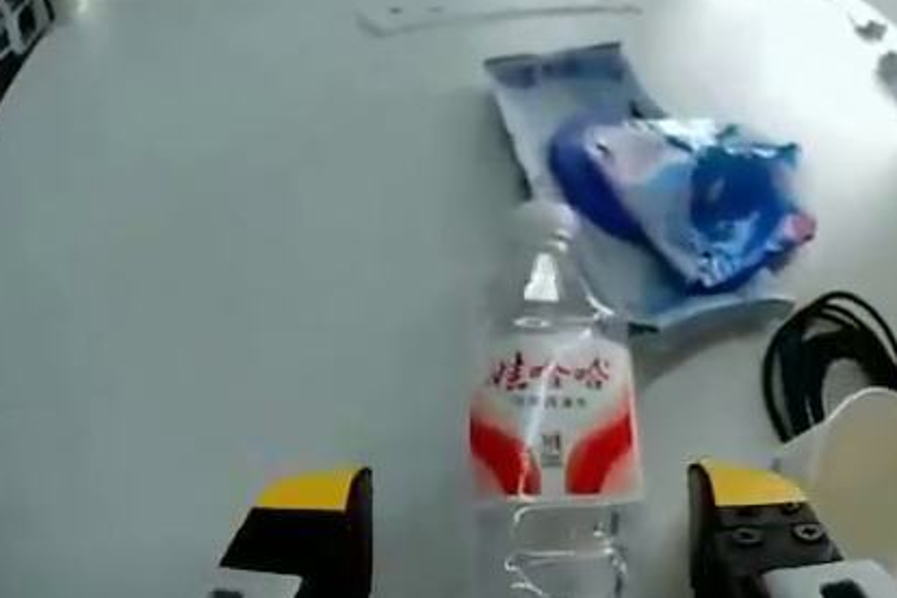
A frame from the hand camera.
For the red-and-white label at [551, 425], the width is 4.7 cm.
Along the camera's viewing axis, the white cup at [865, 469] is 11.4 cm out.
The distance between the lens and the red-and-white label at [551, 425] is 11.9 cm.
